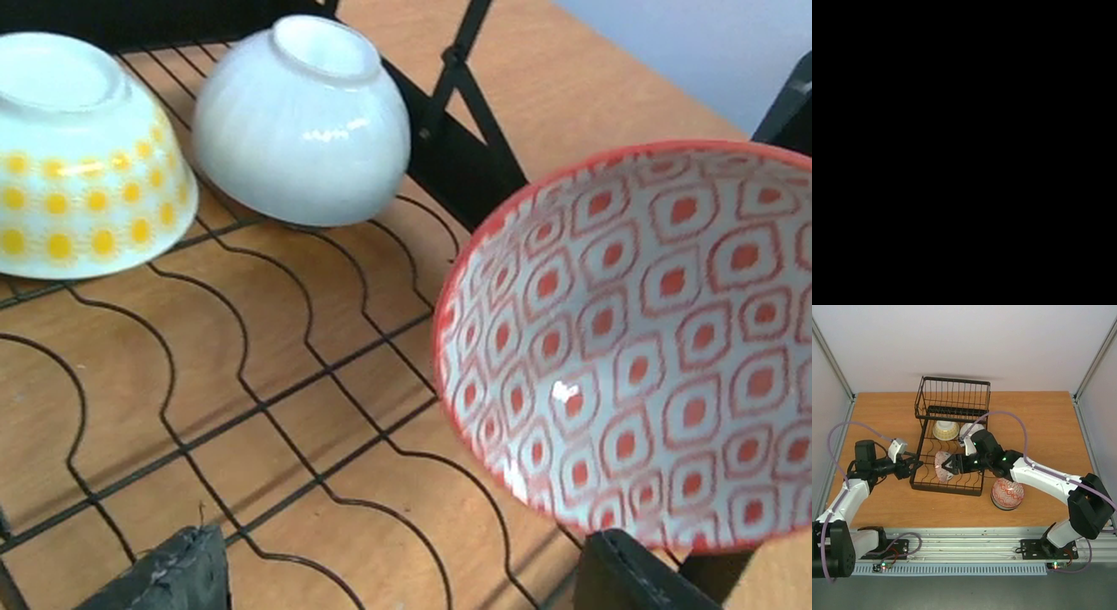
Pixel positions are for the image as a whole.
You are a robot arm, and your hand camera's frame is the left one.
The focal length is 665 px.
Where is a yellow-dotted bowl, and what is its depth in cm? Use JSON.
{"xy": [40, 151], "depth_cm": 24.5}
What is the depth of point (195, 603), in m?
0.086
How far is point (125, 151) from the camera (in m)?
0.263
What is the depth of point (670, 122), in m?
0.644
